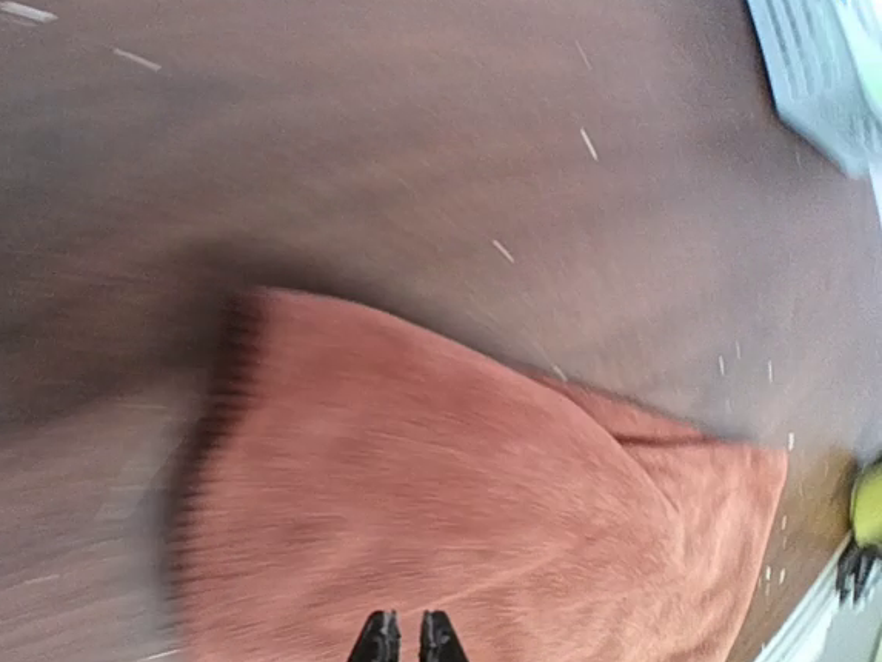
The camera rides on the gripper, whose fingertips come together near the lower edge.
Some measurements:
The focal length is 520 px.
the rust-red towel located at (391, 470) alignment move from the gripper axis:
left 1 centimetre / down 3 centimetres
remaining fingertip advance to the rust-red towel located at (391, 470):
10 centimetres
